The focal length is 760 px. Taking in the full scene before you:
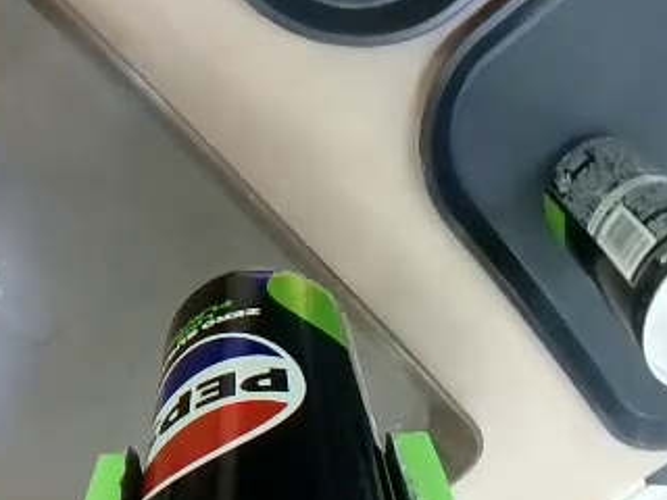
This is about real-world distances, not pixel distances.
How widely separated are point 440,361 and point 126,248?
0.16 metres

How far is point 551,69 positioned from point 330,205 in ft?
0.36

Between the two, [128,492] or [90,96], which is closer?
[128,492]

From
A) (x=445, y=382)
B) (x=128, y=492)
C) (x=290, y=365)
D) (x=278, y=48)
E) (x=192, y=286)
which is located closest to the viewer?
(x=128, y=492)

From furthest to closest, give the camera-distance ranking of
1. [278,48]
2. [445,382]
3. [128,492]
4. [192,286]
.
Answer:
1. [445,382]
2. [192,286]
3. [278,48]
4. [128,492]

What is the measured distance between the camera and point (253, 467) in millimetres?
118

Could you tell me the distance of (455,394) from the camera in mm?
373

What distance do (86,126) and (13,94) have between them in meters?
0.03

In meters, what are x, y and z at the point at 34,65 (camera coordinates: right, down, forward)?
(-0.121, -0.077, 0.286)

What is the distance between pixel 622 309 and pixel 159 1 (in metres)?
0.21

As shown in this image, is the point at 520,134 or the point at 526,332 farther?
the point at 526,332

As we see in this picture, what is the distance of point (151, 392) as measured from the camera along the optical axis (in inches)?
14.22

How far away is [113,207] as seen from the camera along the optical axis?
0.32 m

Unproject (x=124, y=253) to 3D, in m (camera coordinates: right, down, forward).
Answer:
(-0.092, 0.001, 0.326)

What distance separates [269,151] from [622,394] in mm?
226

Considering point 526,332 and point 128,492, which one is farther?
point 526,332

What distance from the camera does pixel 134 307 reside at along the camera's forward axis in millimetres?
338

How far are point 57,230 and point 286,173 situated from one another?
10.5cm

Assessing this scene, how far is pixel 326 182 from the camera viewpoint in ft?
1.05

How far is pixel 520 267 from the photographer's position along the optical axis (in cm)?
34.0

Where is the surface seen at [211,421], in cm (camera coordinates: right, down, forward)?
(-2.1, 3.1, 13.2)

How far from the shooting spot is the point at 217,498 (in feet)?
0.37

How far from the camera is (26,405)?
0.36m
